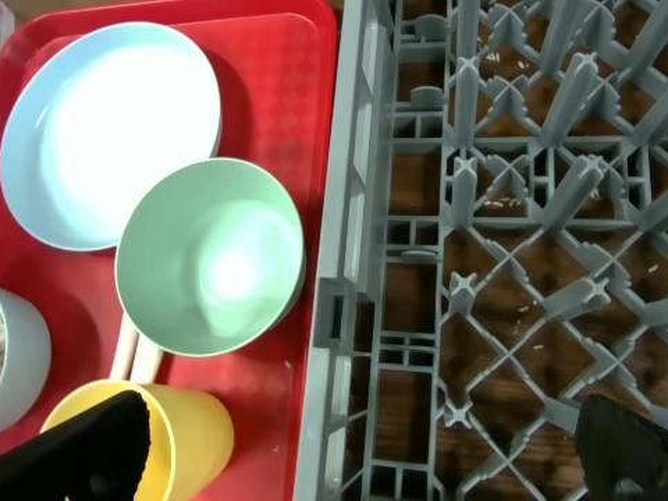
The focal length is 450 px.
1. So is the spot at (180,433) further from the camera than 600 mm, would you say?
No.
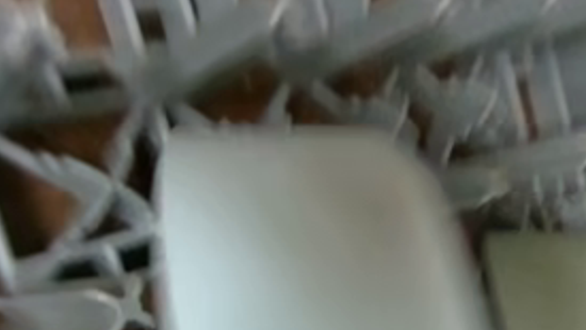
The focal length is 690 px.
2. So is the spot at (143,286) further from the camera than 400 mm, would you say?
No.
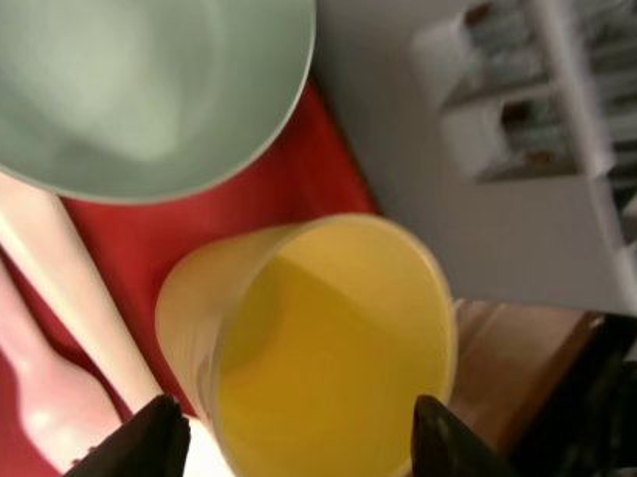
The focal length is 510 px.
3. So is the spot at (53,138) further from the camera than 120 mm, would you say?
Yes.
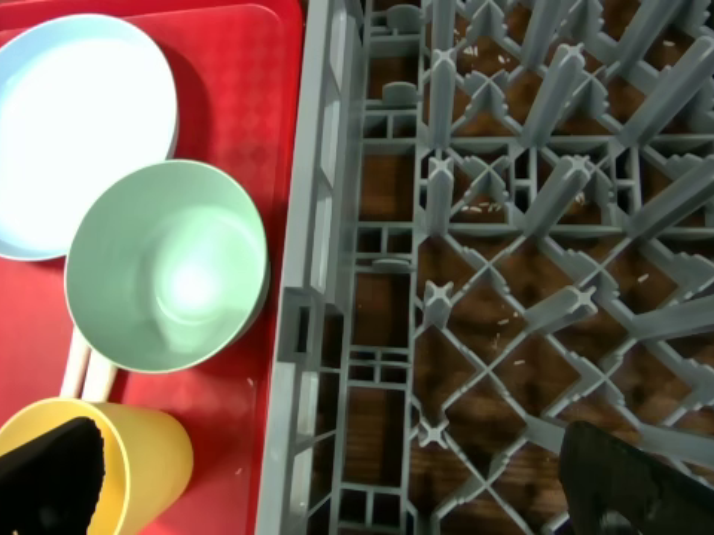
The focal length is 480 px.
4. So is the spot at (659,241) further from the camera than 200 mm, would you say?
Yes.
